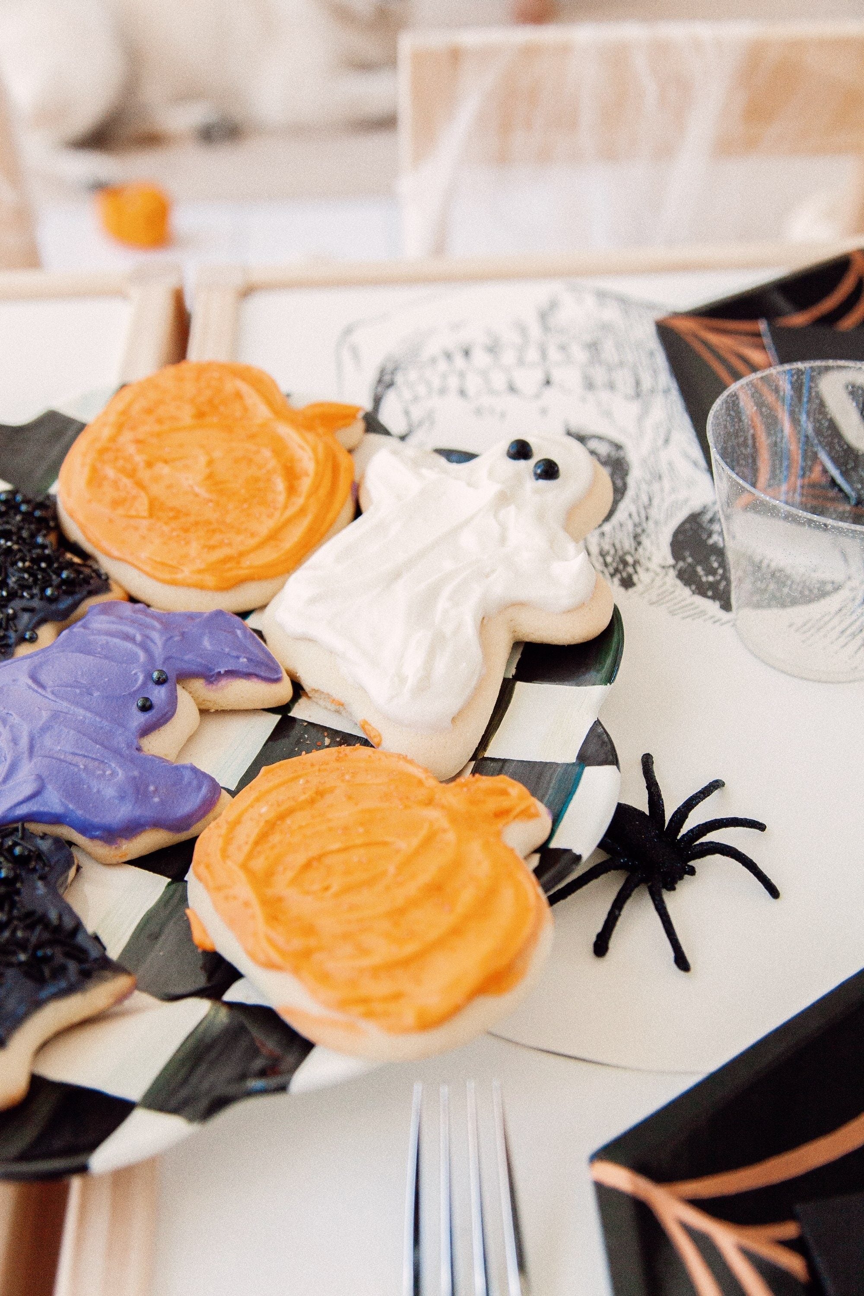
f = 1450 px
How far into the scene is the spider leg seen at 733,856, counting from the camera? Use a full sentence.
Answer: From the viewpoint of this photo, the spider leg seen at 733,856 is 32.6 centimetres away.
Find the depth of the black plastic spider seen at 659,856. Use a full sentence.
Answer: Along the camera's viewing axis, the black plastic spider seen at 659,856 is 32.8 centimetres out.
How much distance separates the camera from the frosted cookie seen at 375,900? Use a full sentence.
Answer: Along the camera's viewing axis, the frosted cookie seen at 375,900 is 28.7 centimetres out.
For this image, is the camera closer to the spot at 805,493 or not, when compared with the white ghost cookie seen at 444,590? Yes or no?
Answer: no
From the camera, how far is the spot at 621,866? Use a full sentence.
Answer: The distance from the camera to the spot at 621,866 is 32.6 centimetres.
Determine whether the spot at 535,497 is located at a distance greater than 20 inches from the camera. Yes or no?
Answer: no
